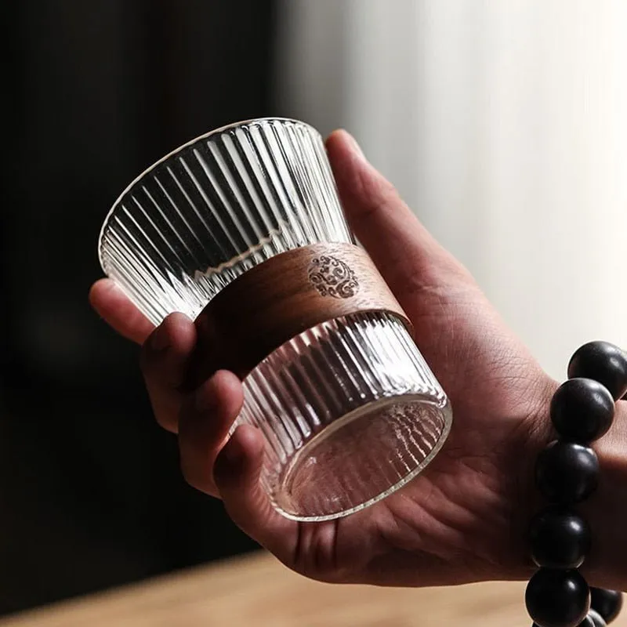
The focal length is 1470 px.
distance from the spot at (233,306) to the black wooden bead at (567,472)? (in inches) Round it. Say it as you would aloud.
five inches
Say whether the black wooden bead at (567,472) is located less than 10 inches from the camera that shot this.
no
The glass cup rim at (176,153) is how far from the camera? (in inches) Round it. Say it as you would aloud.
eighteen inches
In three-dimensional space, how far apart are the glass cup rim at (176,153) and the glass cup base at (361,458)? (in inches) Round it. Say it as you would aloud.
four inches
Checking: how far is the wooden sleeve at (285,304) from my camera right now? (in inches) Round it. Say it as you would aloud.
seventeen inches
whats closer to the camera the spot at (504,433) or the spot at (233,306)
the spot at (233,306)
